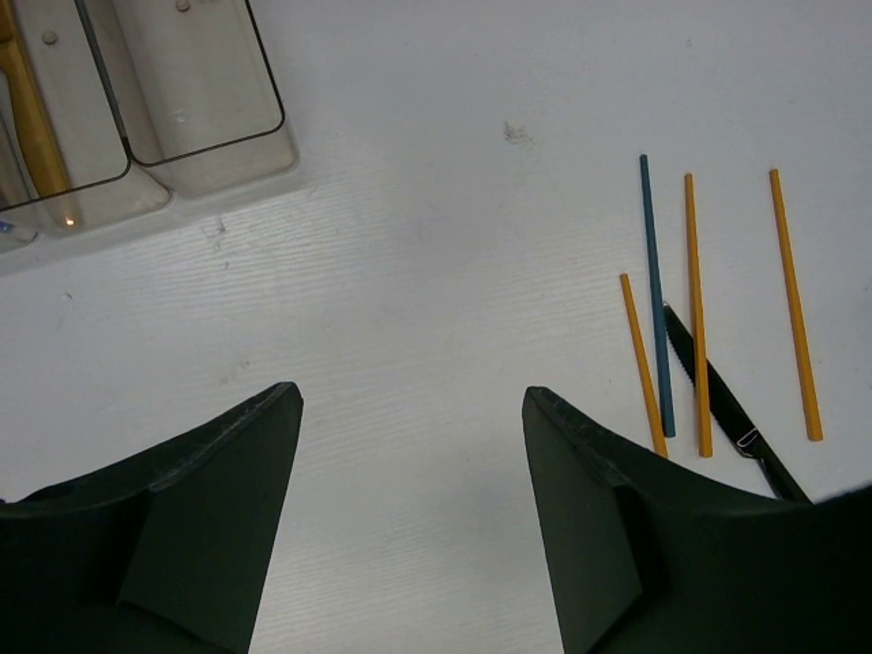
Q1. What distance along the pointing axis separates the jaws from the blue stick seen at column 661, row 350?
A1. 13.1cm

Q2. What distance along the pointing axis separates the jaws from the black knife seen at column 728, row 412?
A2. 10.3cm

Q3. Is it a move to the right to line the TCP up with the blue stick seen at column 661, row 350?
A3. yep

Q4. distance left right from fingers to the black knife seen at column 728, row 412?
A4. right: 20.3cm

